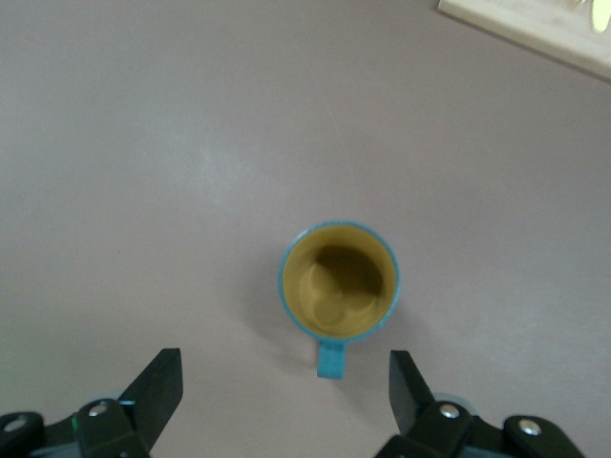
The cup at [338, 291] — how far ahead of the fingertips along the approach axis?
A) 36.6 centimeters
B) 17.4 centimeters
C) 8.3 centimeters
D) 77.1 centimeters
B
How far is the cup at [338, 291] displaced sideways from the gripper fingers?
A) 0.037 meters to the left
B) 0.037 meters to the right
B
